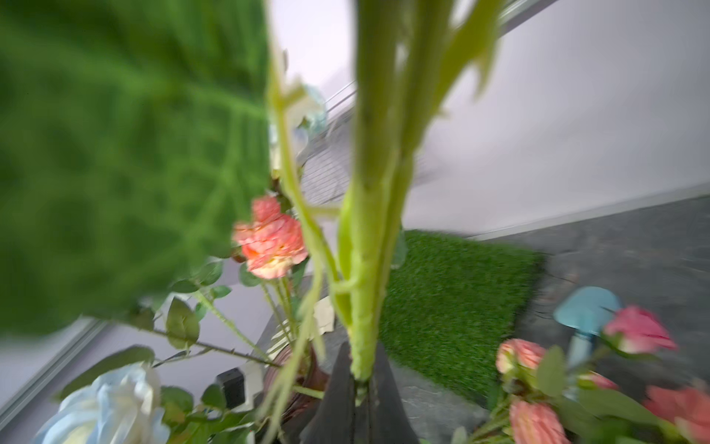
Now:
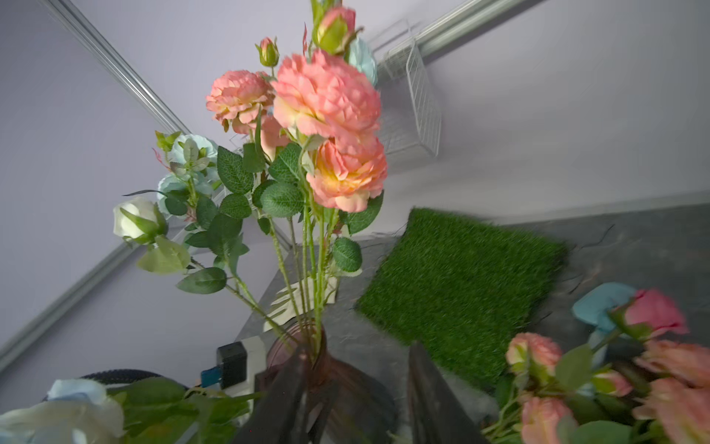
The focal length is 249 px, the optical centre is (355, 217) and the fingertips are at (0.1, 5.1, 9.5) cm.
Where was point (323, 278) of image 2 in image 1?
[316, 310]
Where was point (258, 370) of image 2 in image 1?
[256, 391]
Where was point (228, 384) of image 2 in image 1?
[230, 406]
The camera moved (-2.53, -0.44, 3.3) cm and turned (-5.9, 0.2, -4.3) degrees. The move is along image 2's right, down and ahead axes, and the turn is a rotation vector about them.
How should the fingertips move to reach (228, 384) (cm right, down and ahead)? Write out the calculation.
Match in image 1: (230, 406)
Lens distortion: small, but non-square pixels can throw off triangulation
Depth by eye: about 25.6 cm
Right of the camera: about -13.1 cm
Down from the camera: about 16.0 cm
From the fingertips = (right, down, depth) - fingertips = (-13.1, 16.0, 25.6) - (0.1, 5.1, 9.5) = (-13.2, 10.9, 16.1) cm
If I closed now, would that point be between the fingertips? no
